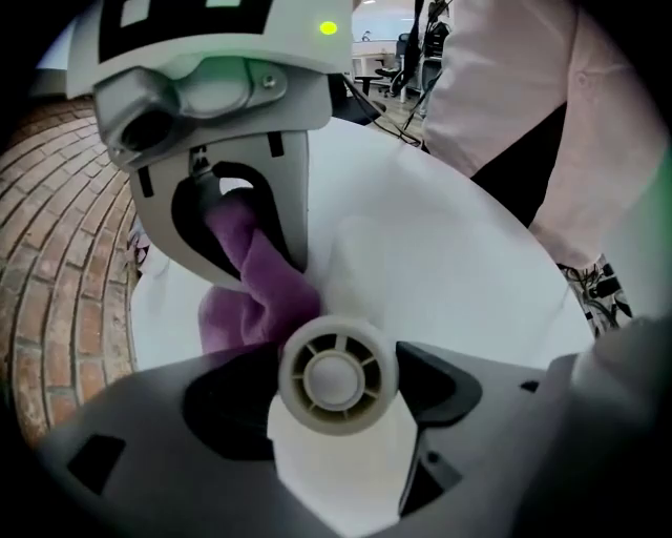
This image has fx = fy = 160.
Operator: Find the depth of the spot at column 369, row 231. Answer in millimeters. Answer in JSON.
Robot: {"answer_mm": 144}
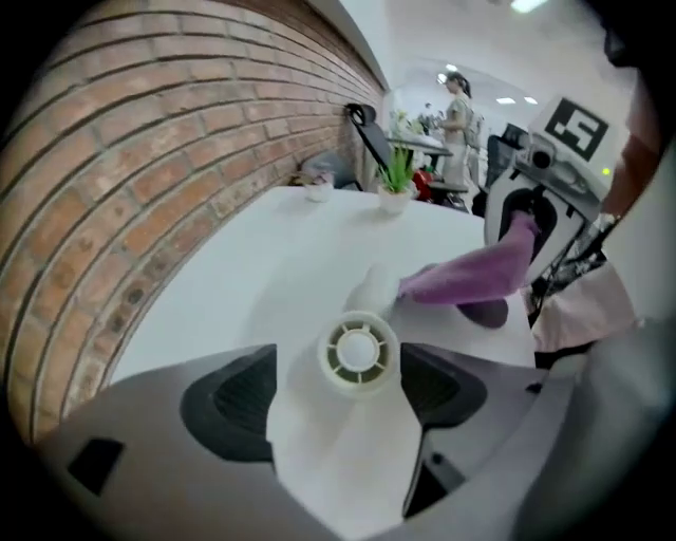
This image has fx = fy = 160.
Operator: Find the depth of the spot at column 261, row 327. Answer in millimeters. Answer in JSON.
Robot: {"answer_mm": 172}
